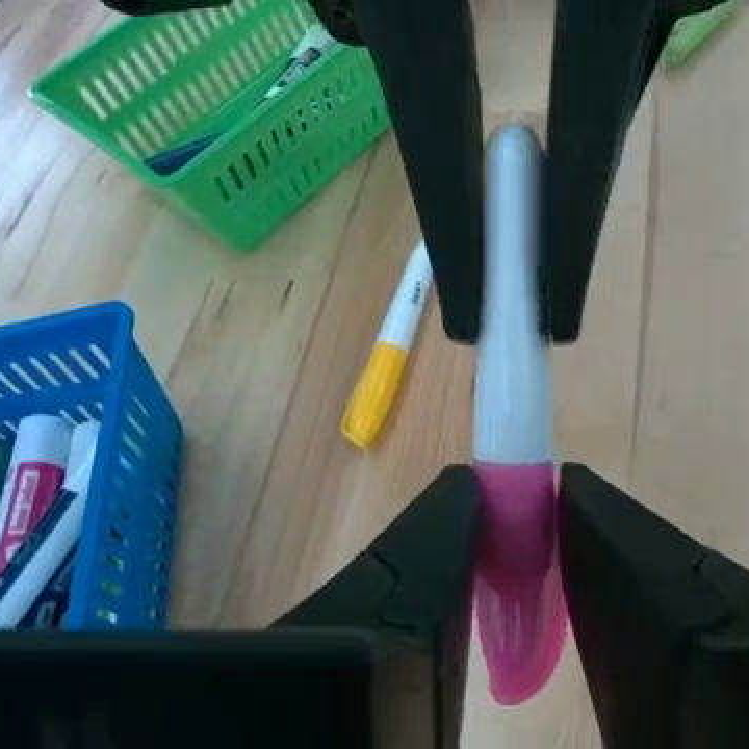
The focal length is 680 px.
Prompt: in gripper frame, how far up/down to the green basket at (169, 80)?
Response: Up 8.1 centimetres

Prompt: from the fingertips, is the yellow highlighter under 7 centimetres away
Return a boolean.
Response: False

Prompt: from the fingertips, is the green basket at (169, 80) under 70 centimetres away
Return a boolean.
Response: True

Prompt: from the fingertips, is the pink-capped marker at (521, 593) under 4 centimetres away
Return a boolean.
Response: True

